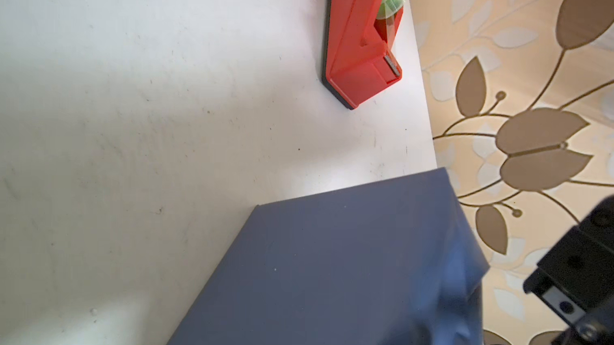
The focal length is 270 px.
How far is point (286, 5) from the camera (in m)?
0.257
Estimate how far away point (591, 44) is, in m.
0.468
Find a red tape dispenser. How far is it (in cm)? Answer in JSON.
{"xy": [362, 39], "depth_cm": 26.6}
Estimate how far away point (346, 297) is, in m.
0.106
